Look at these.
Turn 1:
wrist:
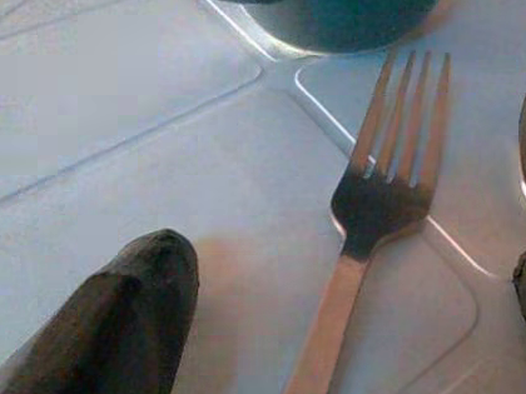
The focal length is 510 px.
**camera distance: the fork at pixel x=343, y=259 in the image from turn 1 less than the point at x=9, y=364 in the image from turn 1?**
No

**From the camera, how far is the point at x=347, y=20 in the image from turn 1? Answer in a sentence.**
The estimated depth of the point at x=347, y=20 in the image from turn 1 from the camera is 14.9 cm.

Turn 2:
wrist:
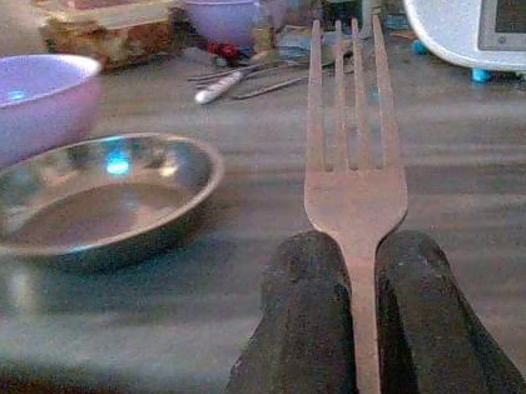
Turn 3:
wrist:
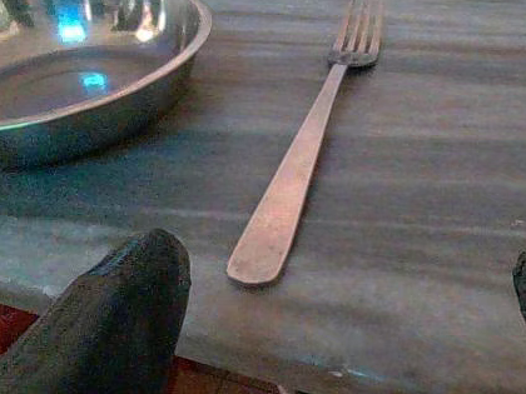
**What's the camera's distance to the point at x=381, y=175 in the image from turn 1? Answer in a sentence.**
The depth of the point at x=381, y=175 in the image from turn 1 is 12.2 cm.

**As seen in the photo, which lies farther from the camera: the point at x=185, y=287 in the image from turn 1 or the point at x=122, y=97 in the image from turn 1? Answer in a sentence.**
When the point at x=185, y=287 in the image from turn 1 and the point at x=122, y=97 in the image from turn 1 are compared by camera distance, the farther is the point at x=122, y=97 in the image from turn 1.

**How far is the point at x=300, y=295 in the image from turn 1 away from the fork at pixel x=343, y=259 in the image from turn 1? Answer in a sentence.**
The vector from the point at x=300, y=295 in the image from turn 1 to the fork at pixel x=343, y=259 in the image from turn 1 has a length of 1.2 cm.

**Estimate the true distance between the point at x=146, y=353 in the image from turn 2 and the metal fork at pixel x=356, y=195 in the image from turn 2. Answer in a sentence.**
The metal fork at pixel x=356, y=195 in the image from turn 2 lies at a distance from the point at x=146, y=353 in the image from turn 2 of about 13.5 cm.

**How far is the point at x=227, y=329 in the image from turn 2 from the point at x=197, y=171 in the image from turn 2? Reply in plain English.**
Straight-line distance, the point at x=227, y=329 in the image from turn 2 to the point at x=197, y=171 in the image from turn 2: 12.4 cm.

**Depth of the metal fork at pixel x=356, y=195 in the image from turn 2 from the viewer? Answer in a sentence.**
Looking through the camera, the metal fork at pixel x=356, y=195 in the image from turn 2 is about 11.6 cm away.

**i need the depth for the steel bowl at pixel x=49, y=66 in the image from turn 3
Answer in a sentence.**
In camera coordinates, the steel bowl at pixel x=49, y=66 in the image from turn 3 has a depth of 25.6 cm.

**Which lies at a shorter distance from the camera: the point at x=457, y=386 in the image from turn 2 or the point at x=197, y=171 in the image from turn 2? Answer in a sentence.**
For the point at x=457, y=386 in the image from turn 2 versus the point at x=197, y=171 in the image from turn 2, closer to the camera is the point at x=457, y=386 in the image from turn 2.

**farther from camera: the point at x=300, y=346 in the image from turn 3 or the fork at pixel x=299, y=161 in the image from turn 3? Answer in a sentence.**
Of the point at x=300, y=346 in the image from turn 3 and the fork at pixel x=299, y=161 in the image from turn 3, the more distant from the viewpoint is the fork at pixel x=299, y=161 in the image from turn 3.

